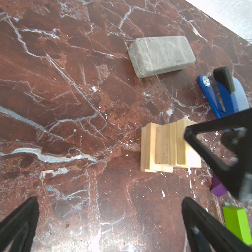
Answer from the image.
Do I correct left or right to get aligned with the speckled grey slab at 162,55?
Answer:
Right
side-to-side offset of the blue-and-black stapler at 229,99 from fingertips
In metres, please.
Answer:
Right by 0.291 metres
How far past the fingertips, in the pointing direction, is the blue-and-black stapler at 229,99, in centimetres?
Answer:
26.7 centimetres
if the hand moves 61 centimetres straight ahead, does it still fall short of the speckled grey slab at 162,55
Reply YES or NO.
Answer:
NO
